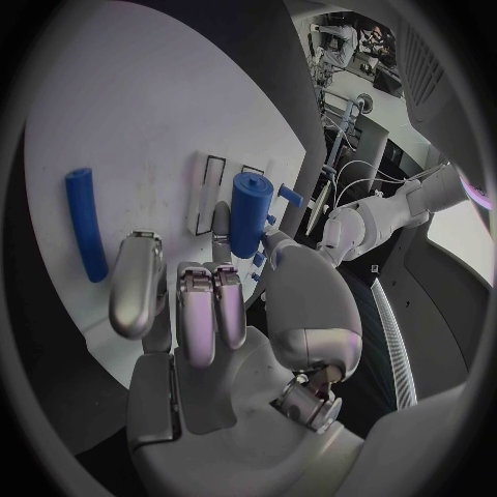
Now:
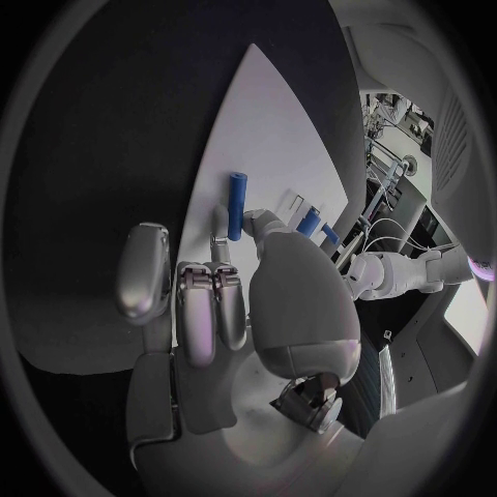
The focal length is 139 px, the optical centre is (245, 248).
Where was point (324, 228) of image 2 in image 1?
[282, 191]
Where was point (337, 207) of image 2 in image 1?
[292, 162]
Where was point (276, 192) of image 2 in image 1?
[170, 174]
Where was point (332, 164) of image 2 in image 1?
[268, 102]
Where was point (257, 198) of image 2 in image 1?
[135, 202]
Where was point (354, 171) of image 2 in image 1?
[305, 111]
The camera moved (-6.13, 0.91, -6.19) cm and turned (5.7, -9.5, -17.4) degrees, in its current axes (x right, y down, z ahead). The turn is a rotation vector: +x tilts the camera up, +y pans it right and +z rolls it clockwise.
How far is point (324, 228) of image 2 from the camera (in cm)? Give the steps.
Match in image 1: (282, 191)
Lens distortion: too large to triangulate
Depth ~ 28.0 cm
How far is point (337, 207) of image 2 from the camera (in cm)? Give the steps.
Match in image 1: (292, 162)
Lens distortion: too large to triangulate
Depth ~ 29.3 cm
